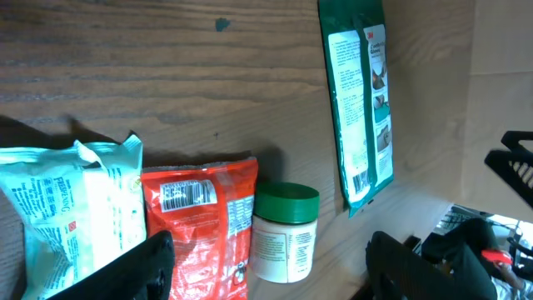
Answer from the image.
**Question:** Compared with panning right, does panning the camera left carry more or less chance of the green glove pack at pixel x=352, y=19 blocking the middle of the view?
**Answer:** less

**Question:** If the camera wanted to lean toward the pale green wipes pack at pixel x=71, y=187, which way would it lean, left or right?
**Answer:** left

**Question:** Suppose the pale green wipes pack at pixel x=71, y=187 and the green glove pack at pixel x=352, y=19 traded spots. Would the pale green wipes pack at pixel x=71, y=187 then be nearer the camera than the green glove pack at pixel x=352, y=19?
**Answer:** no

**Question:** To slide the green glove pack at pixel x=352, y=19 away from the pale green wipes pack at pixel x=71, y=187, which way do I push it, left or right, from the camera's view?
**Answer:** right

